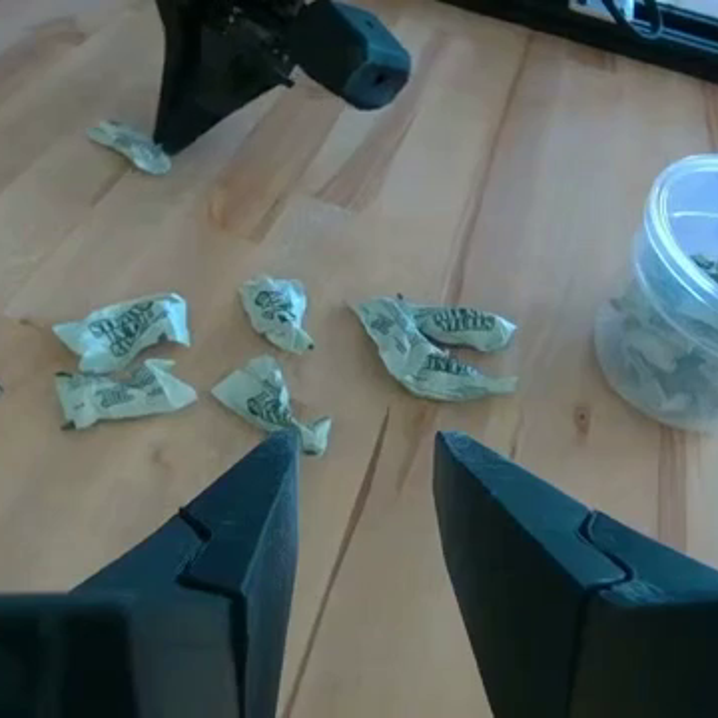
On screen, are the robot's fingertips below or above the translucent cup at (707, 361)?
Below.
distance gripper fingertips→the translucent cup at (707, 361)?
7.9 inches.
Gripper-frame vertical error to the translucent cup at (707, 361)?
1.4 inches down.
